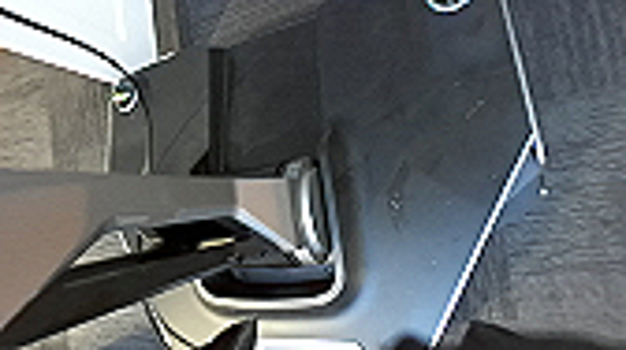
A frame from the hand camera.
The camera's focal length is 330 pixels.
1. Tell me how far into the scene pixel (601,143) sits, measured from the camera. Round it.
55 centimetres
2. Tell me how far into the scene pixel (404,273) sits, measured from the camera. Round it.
38 centimetres
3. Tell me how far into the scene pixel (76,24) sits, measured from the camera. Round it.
71 centimetres
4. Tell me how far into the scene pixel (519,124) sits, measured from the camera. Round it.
35 centimetres
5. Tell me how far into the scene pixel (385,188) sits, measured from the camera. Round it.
40 centimetres
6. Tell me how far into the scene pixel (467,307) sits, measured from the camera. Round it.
62 centimetres
